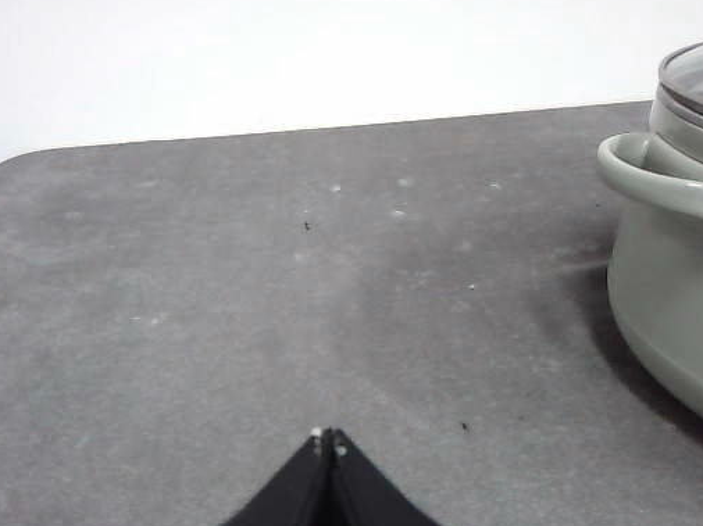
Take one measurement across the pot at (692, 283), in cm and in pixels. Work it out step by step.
Physical span ≈ 17.1 cm
Opposite edges: (680, 49), (680, 400)
Span in the image = 400 - 49 = 351 px
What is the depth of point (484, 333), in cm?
36.9
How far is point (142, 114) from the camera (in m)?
0.73
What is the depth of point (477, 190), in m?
0.55
